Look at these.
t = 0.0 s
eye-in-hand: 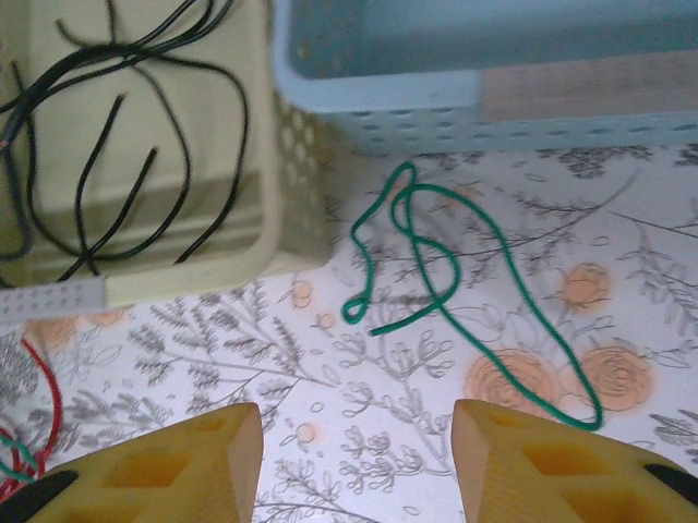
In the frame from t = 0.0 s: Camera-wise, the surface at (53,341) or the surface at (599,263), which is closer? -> the surface at (599,263)
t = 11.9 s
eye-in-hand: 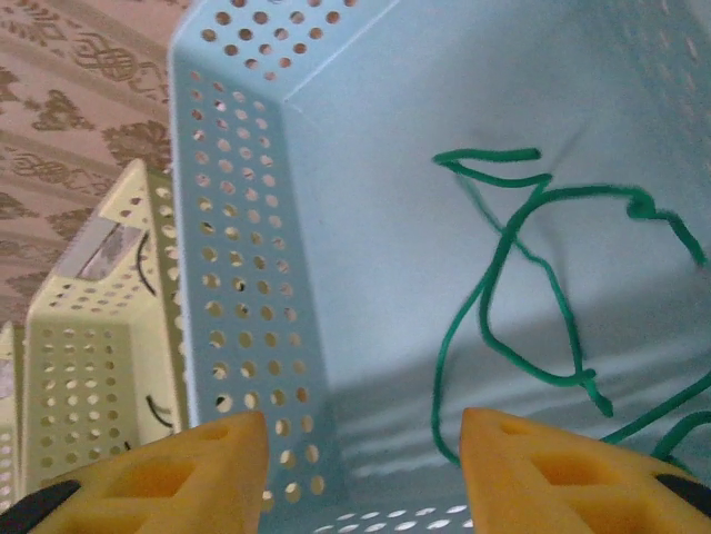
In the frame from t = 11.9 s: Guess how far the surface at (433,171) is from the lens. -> around 222 mm
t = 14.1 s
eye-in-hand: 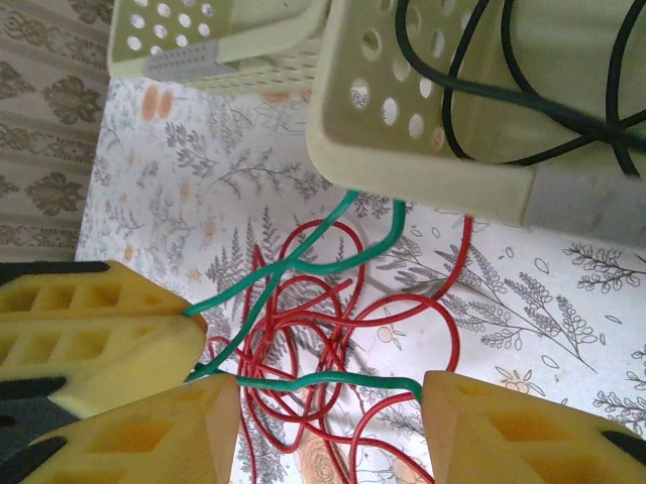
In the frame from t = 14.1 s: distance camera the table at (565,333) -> around 146 mm
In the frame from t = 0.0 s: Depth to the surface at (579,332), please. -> around 179 mm
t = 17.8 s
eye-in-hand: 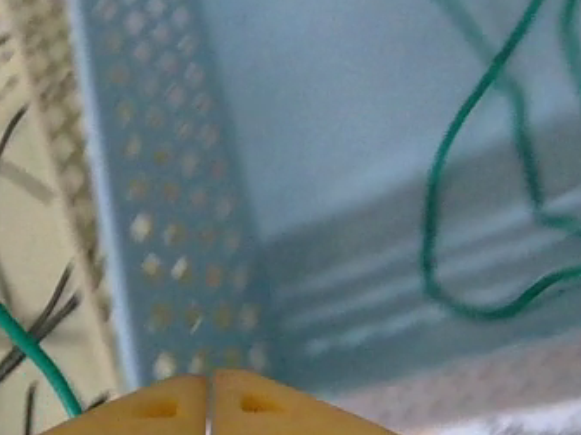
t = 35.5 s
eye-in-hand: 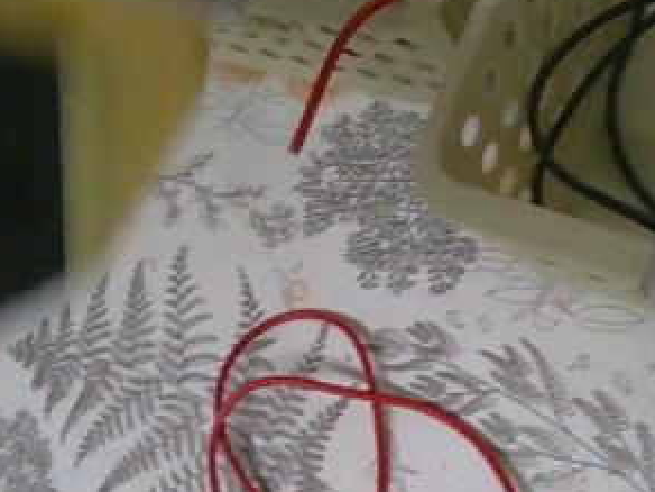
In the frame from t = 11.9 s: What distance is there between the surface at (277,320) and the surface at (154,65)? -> around 254 mm
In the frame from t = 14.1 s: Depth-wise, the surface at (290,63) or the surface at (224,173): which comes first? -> the surface at (290,63)
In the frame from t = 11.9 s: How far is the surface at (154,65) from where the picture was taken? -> around 348 mm
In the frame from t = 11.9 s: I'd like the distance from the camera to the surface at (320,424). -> around 229 mm
